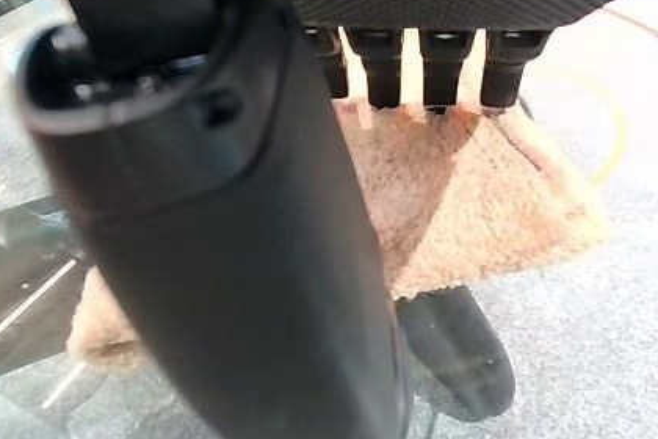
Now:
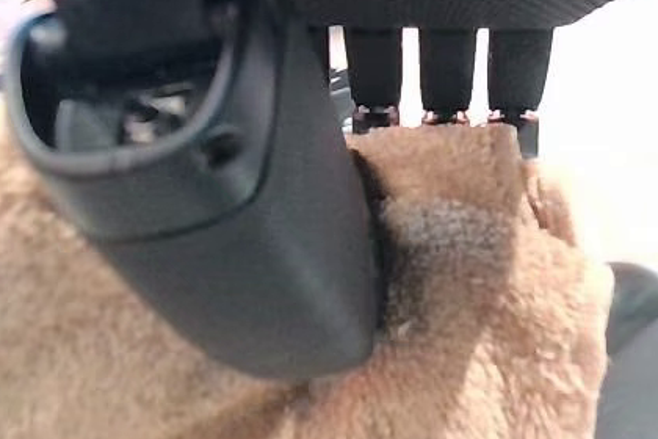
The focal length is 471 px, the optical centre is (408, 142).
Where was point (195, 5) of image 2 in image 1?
on the gripper
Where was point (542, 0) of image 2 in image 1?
on the gripper
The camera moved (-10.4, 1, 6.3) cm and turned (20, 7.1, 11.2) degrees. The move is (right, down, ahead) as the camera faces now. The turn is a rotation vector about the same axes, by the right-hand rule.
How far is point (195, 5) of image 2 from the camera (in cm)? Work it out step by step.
In image 1: it moves with the camera, so can't triangulate
Depth: about 5.6 cm
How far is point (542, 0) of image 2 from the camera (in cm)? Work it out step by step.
In image 1: it moves with the camera, so can't triangulate
Depth: about 7.7 cm
